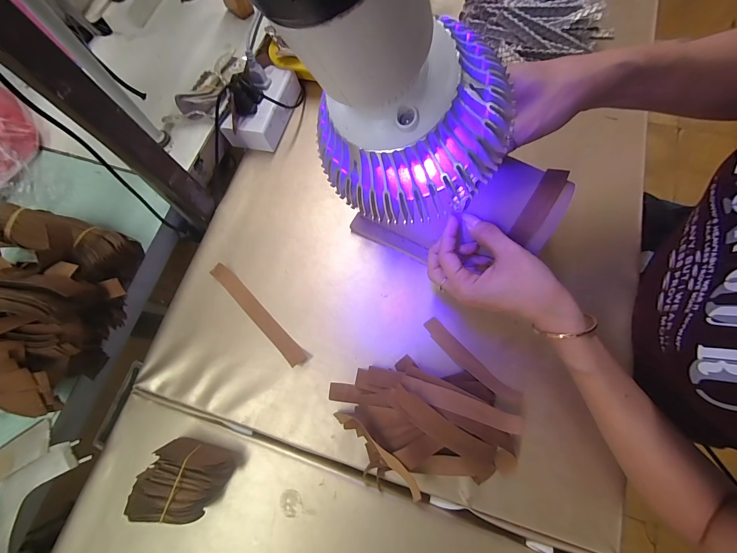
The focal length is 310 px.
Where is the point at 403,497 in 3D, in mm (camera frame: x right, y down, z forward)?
(36, 227, 322)

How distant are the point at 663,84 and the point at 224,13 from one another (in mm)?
592

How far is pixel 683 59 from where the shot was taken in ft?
0.792

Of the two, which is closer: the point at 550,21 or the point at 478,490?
the point at 478,490

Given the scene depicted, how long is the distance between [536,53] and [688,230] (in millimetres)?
323

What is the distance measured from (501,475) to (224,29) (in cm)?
70.9

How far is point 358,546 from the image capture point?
0.313m

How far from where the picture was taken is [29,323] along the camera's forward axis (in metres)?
0.299

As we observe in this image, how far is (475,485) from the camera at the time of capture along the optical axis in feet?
1.020

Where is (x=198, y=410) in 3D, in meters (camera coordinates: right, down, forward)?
(-0.190, 0.150, 0.350)

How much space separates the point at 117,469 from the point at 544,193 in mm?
521

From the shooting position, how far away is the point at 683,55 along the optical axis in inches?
9.45

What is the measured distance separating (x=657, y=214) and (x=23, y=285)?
70.1 cm

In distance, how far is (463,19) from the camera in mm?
471

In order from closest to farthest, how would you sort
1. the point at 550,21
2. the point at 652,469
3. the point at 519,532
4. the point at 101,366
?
the point at 652,469
the point at 519,532
the point at 101,366
the point at 550,21

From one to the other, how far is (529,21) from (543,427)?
1.701 ft

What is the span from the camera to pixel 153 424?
35.5 cm

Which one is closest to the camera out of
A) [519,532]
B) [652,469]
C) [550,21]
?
[652,469]

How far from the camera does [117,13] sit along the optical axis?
0.482 metres

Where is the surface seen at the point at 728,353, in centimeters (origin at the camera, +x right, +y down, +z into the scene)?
(21.5, 4.6, 18.7)

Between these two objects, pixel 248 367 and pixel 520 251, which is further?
pixel 248 367

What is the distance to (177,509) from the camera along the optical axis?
288 millimetres

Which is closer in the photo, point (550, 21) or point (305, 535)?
point (305, 535)
